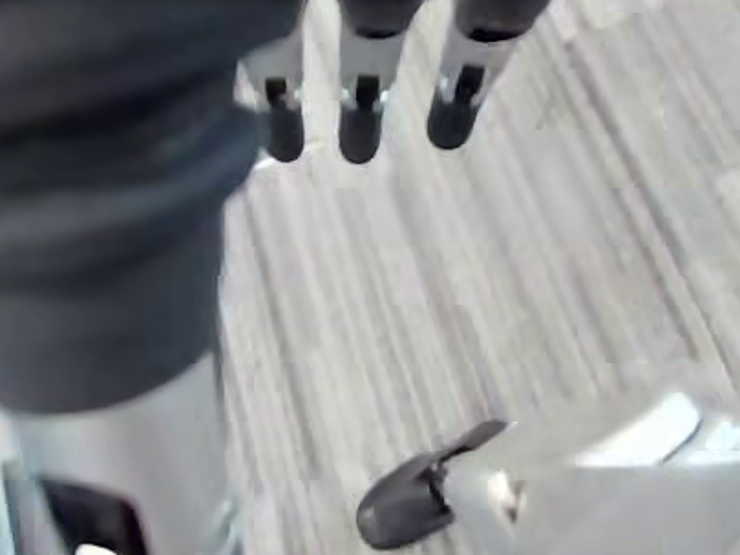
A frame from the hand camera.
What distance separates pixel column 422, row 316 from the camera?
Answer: 61.6 cm
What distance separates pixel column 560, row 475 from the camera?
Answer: 25.3 cm
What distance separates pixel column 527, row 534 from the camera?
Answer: 26.2 cm
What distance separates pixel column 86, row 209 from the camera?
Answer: 5.0 cm
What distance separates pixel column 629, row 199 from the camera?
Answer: 60.9 cm
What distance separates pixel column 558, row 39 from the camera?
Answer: 67.1 cm
